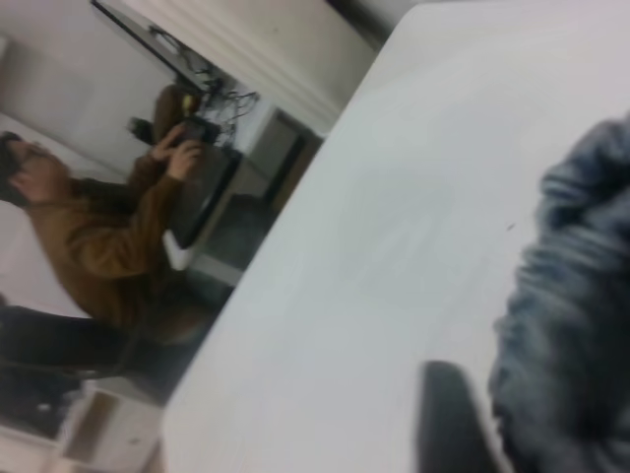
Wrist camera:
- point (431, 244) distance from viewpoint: 425 mm
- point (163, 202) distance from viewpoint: 2070 mm
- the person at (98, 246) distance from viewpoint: 1742 mm
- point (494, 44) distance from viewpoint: 481 mm
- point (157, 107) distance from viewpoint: 3017 mm
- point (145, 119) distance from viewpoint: 3018 mm
